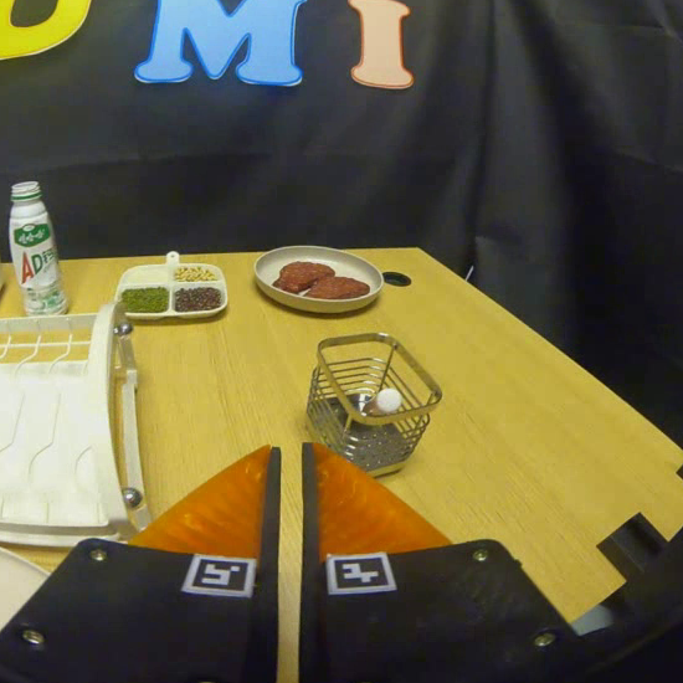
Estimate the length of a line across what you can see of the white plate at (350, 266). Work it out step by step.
Real span ≈ 10.5 cm
Edges: (255, 269), (380, 290)
Span in the image = √((380 − 255)² + (290 − 269)²) = 127 px
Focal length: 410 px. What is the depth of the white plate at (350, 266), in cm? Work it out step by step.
Distance from the camera = focal length × real span ÷ span in the image = 410 × 10.5 ÷ 127 = 33.9 cm
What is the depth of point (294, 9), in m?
0.370
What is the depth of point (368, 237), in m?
0.512
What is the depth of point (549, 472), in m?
0.160
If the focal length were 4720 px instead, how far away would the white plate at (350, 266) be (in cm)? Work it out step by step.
Distance from the camera = focal length × real span ÷ span in the image = 4720 × 10.5 ÷ 127 = 390.2 cm
